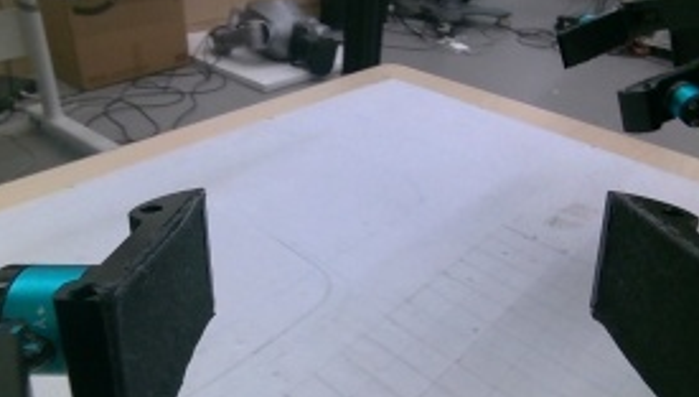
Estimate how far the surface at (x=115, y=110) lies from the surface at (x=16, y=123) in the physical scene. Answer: Approximately 0.343 meters.
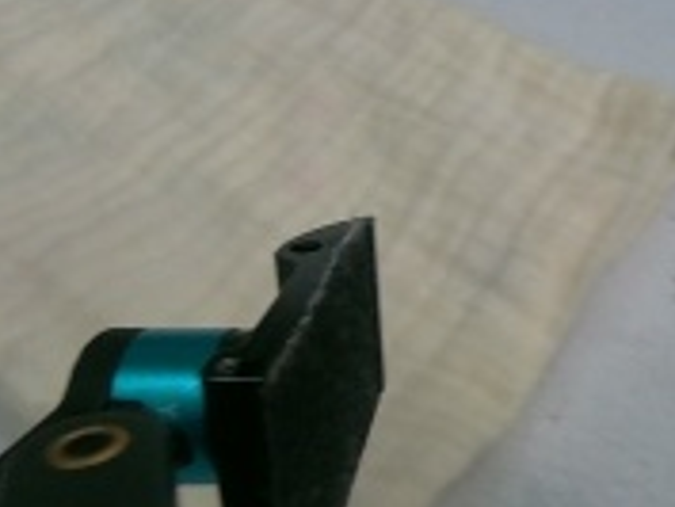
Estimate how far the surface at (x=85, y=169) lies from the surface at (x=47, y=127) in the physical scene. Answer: Approximately 0.018 meters.
